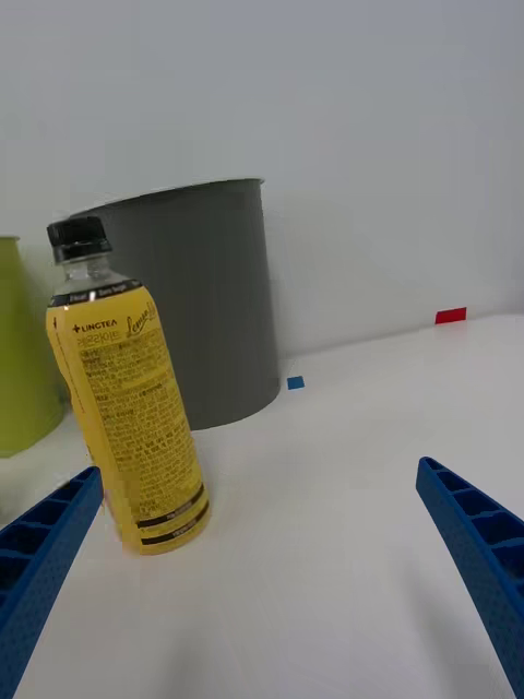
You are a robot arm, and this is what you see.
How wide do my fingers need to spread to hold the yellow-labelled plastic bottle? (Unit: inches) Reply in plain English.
Edge to edge, the yellow-labelled plastic bottle spans 2.3 inches.

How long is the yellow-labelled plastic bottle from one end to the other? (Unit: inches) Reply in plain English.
The span of the yellow-labelled plastic bottle along its longest direction is 8.0 inches.

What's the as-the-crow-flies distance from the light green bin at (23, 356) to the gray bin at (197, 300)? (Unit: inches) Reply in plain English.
The Euclidean distance from the light green bin at (23, 356) to the gray bin at (197, 300) measures 9.2 inches.

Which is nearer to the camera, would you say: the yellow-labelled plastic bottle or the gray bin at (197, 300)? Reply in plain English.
The yellow-labelled plastic bottle and the gray bin at (197, 300) differ in depth, and the closer of them is the yellow-labelled plastic bottle.

